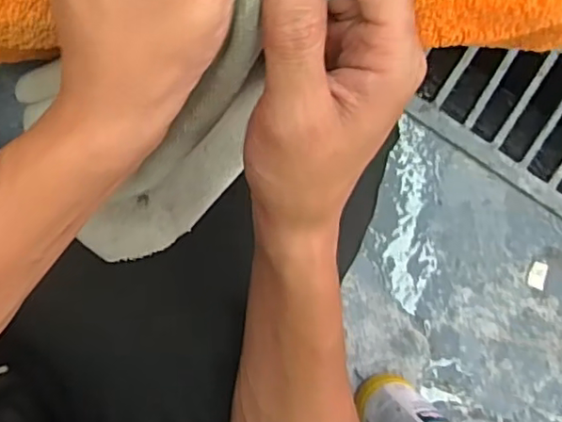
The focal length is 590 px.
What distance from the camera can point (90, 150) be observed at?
0.205 meters

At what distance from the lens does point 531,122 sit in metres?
0.818

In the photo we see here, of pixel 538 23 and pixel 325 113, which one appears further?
pixel 538 23

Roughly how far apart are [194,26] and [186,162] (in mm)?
210

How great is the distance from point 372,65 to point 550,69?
64.9 centimetres

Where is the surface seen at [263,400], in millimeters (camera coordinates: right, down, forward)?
(-13, 115, 367)

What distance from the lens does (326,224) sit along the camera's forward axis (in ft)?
0.936

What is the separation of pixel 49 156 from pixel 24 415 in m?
0.311

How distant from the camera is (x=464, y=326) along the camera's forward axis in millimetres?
832

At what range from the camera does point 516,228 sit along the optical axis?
834mm

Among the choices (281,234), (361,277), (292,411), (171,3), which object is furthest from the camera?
(361,277)

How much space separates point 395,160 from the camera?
77.5cm

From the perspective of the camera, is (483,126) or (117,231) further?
(483,126)

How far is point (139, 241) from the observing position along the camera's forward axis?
1.289ft

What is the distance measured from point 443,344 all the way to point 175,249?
1.769ft

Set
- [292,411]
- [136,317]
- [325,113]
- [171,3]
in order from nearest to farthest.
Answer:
[171,3] → [325,113] → [292,411] → [136,317]

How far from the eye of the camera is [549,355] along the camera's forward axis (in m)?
0.857

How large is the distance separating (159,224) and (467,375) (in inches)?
23.31

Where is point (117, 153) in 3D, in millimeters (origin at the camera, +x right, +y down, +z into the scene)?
(-61, -21, 210)

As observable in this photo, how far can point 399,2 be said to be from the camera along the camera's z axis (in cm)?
23.5

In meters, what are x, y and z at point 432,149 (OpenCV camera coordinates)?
(0.190, -0.082, 0.794)

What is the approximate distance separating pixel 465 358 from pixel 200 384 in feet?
1.738

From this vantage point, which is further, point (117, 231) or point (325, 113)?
point (117, 231)
